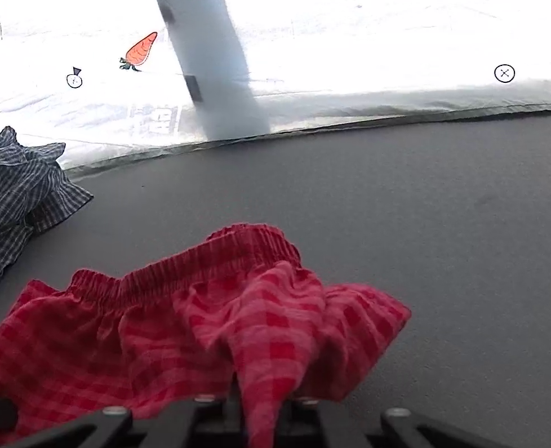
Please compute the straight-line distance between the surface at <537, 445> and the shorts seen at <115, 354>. 23.5 centimetres
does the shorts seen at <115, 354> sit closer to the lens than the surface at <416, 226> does yes
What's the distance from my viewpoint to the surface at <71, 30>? 50.5 centimetres
